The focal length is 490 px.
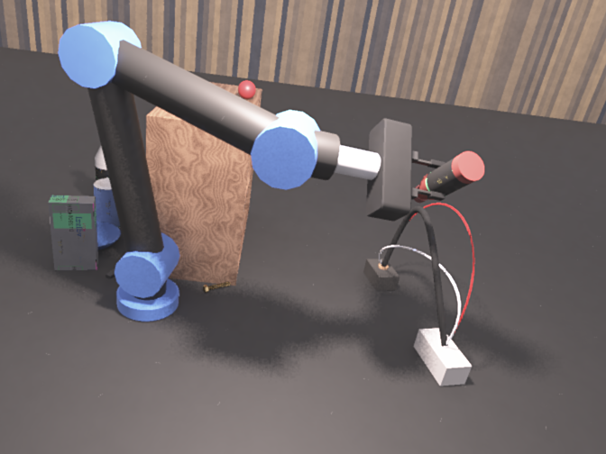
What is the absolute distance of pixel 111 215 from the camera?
48.01 inches

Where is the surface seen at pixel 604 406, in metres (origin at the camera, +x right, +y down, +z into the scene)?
(0.567, 0.339, 0.941)

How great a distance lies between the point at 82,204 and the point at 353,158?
1.957 ft

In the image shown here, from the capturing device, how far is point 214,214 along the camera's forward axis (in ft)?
3.361

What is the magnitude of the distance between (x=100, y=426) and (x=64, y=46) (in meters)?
0.585

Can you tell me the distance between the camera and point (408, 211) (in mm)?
748

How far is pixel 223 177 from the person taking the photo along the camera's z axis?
987 mm

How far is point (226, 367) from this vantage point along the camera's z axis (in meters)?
0.874

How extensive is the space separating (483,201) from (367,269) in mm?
833

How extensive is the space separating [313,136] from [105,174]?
0.777 meters

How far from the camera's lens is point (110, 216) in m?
1.219

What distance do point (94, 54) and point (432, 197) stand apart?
1.900 ft

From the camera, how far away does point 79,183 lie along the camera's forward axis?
4.810ft

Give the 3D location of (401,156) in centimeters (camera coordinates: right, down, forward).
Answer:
(15.4, -11.1, 76.7)

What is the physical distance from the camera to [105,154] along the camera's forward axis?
832mm

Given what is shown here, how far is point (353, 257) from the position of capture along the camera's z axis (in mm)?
1311

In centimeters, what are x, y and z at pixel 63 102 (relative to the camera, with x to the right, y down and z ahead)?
(-111.3, -58.1, 221.5)
